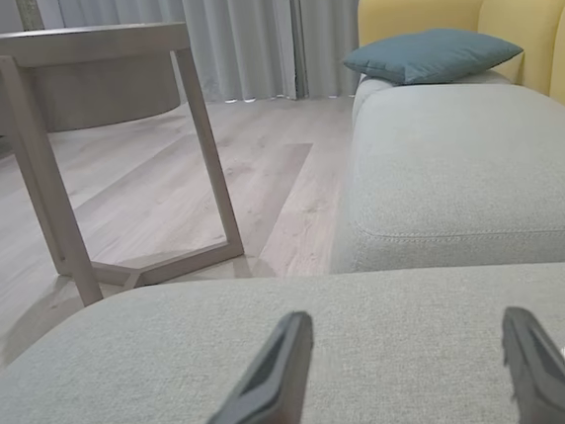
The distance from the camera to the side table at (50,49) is 34.8 inches.
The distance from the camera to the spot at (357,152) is 37.7 inches.
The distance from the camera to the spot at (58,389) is 13.6 inches.
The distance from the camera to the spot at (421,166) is 28.5 inches.
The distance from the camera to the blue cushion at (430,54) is 62.7 inches.
